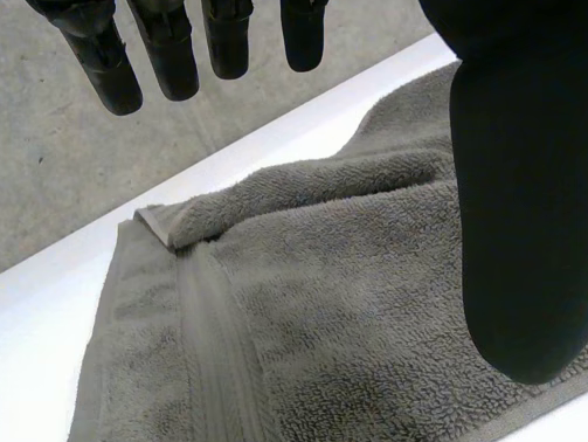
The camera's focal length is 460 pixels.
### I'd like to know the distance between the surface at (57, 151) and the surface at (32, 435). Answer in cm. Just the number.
41.4

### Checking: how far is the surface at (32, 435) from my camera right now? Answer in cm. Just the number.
29.1

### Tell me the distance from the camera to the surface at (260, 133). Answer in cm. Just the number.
70.1

